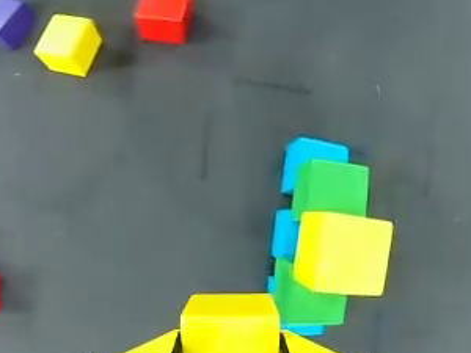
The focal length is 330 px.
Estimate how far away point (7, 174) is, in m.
0.186
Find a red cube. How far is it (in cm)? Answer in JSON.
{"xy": [164, 10], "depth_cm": 17.0}
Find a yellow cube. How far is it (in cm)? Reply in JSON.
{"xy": [343, 253], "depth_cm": 11.7}
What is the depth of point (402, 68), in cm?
21.7
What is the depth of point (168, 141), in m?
0.198
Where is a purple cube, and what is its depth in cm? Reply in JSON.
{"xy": [7, 18], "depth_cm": 15.6}
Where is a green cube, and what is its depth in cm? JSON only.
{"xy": [328, 185], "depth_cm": 14.8}
